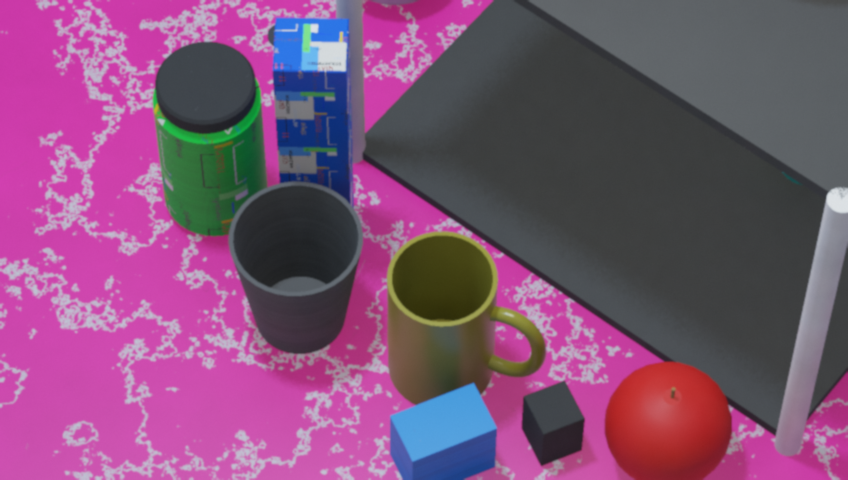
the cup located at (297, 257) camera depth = 2.05 metres.
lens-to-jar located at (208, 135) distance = 1.98 metres.
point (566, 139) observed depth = 2.12 metres.
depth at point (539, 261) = 2.07 metres.
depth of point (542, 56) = 2.15 metres.
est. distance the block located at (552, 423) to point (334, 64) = 0.27 metres.
